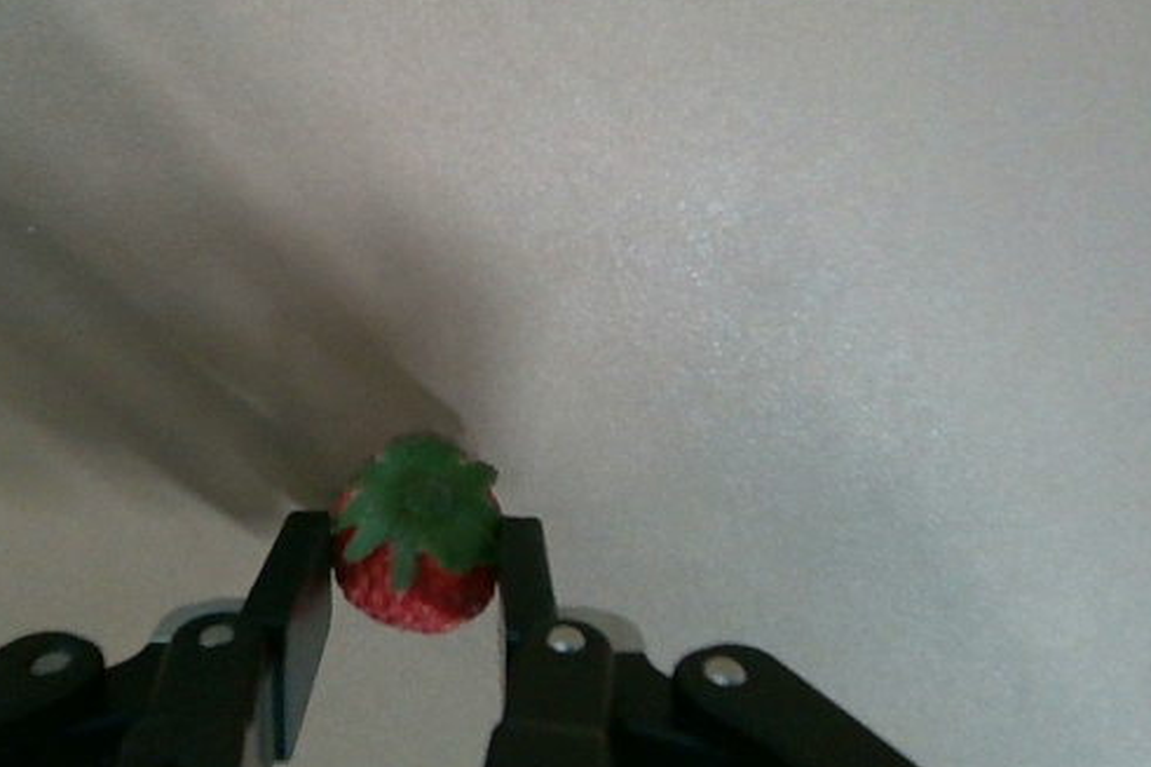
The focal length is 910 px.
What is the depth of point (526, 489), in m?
0.171
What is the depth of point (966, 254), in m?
0.166
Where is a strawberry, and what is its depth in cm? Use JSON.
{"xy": [416, 517], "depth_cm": 14.9}
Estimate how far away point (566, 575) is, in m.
0.178
